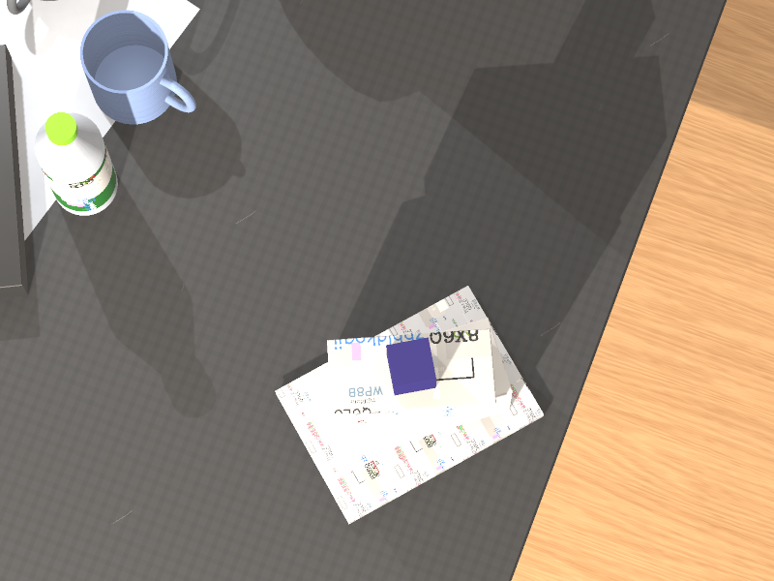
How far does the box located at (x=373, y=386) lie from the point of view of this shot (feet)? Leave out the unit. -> 7.9
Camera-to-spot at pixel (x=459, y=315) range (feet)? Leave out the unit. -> 8.4
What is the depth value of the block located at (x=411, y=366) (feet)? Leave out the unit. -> 7.7
